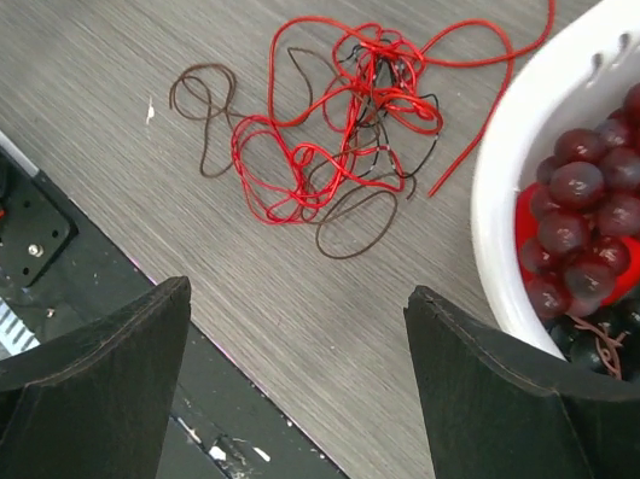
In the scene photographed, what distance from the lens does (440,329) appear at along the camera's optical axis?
0.379 ft

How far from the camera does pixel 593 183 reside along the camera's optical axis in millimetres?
205

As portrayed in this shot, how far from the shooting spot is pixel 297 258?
1.119 ft

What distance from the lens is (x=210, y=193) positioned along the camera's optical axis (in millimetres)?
361

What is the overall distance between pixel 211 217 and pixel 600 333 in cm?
26.1

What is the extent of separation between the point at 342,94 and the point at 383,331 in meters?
0.173

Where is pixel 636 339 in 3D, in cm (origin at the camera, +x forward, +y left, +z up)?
(24.6, -16.3, -5.1)

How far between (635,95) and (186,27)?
12.71 inches

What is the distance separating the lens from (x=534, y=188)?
0.794 ft

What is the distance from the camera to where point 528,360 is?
88mm

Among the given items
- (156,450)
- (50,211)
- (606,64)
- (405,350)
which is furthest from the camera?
(50,211)

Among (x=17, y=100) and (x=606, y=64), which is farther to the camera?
(x=17, y=100)

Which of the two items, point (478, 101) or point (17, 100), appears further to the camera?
point (17, 100)

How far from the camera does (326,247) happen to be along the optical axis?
338 mm

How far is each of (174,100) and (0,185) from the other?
0.162m

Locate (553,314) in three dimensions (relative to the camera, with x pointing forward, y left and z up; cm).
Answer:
(22.0, -10.8, -3.4)

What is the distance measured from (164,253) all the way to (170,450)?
146mm

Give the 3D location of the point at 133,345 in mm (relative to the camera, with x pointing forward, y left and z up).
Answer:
(101, 41, -23)

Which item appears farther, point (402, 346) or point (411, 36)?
point (411, 36)

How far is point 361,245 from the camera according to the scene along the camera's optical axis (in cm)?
33.3

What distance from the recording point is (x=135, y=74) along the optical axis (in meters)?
0.388

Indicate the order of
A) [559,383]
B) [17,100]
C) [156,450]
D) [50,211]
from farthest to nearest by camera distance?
[17,100]
[50,211]
[156,450]
[559,383]

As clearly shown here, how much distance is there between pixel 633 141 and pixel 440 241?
132mm
